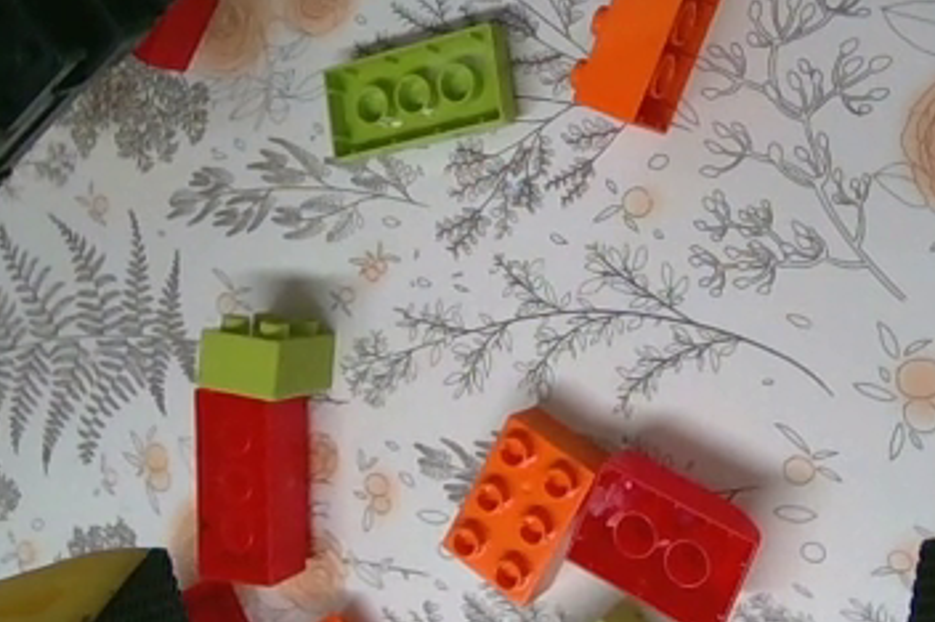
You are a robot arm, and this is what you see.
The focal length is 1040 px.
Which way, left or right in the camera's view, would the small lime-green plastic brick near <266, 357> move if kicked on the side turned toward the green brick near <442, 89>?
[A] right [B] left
B
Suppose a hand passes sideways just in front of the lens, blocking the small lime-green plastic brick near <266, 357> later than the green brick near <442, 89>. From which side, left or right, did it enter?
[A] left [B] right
B
